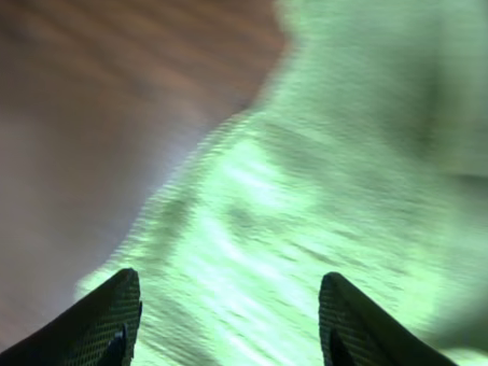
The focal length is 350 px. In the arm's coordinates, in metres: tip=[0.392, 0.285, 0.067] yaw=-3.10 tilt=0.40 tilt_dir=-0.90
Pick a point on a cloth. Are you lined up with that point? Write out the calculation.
Cloth: at (386, 178)
Where the gripper would land: (266, 228)
Error right in the image ≈ 0.051 m
Error up in the image ≈ 0.026 m
Image right, in the arm's axes = (cos(yaw), sin(yaw)) = (cos(-3.10), sin(-3.10)) = (-0.999, -0.042)
Image up, in the arm's axes = (-sin(yaw), cos(yaw)) = (0.042, -0.999)
Move = error right × image right + error up × image up = 0.051 × (-0.999, -0.042) + 0.026 × (0.042, -0.999) = (-0.050, -0.028) m
New position = tip + move = (0.392, 0.285) + (-0.050, -0.028) = (0.342, 0.257) m
Length of the move = √((-0.050)² + (-0.028)²) = 0.057 m
Lined up (within 0.02 m)? 0.057 ≥ 0.02, so no
